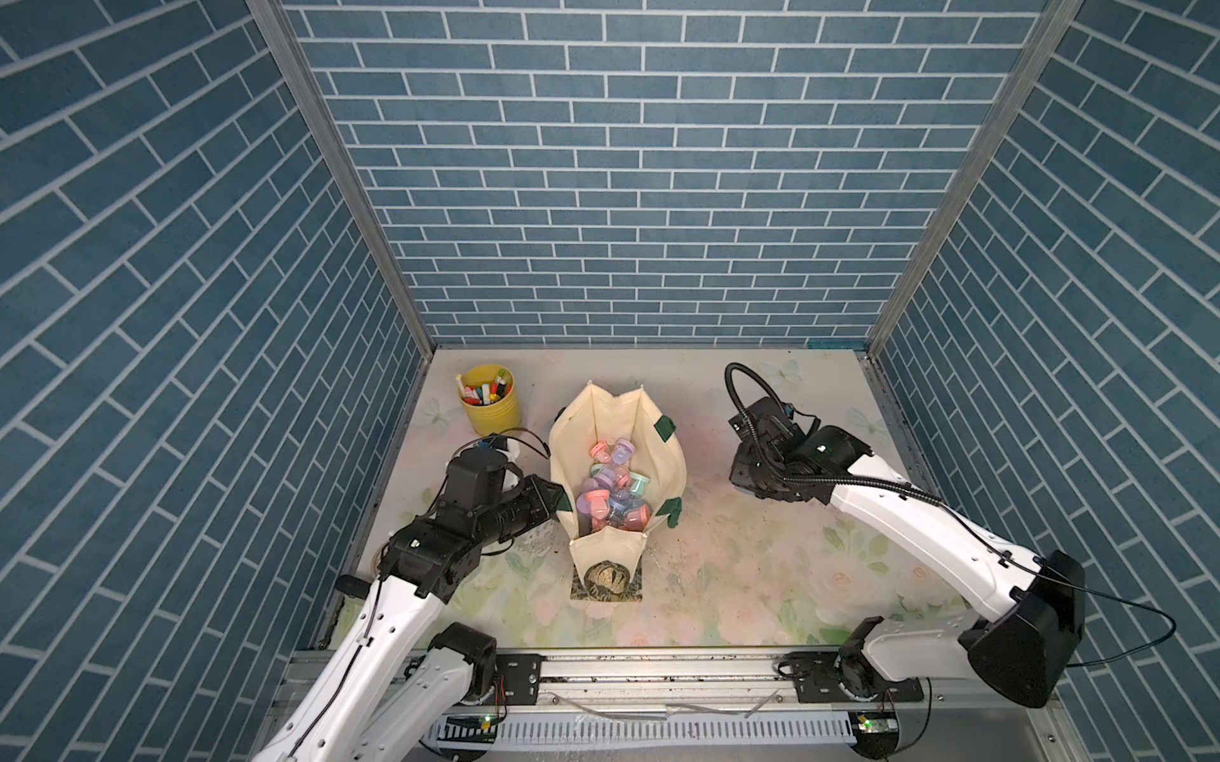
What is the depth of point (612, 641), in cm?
79.1
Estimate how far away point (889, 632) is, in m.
0.624
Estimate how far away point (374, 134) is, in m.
0.862
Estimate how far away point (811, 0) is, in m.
0.712
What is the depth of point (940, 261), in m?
1.016
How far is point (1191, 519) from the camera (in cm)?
56.1
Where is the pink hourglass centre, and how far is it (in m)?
(598, 449), 0.971 m
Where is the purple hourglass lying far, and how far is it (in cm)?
(621, 449), 95.0 cm
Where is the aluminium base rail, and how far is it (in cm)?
(596, 705), 73.6 cm
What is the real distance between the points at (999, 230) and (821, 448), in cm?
64.9
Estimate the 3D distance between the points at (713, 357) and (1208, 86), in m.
0.871
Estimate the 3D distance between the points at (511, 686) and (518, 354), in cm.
75.1
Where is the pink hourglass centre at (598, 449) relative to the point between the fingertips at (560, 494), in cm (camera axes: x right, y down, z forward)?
4.4, -4.4, 22.4
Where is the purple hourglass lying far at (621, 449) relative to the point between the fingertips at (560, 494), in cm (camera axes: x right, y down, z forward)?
9.1, -4.7, 20.3
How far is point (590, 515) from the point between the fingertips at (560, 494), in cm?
9.5
